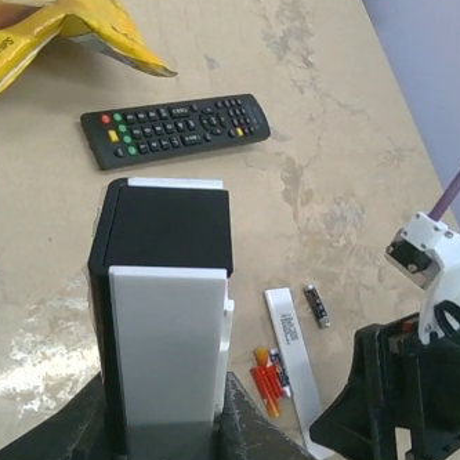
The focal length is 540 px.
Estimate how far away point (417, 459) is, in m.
0.345
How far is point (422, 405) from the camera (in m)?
0.334
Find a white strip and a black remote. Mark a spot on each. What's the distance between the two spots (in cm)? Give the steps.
White strip: pixel (288, 329), depth ≈ 47.3 cm
Black remote: pixel (133, 136), depth ≈ 42.7 cm
Offset in the image plane ≈ 20.3 cm
Depth offset = 47.3 − 42.7 = 4.6 cm
Total distance = √(offset in the image plane² + depth offset²) = √(20.3² + 4.6²) = 20.8 cm
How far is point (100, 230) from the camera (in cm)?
9.1
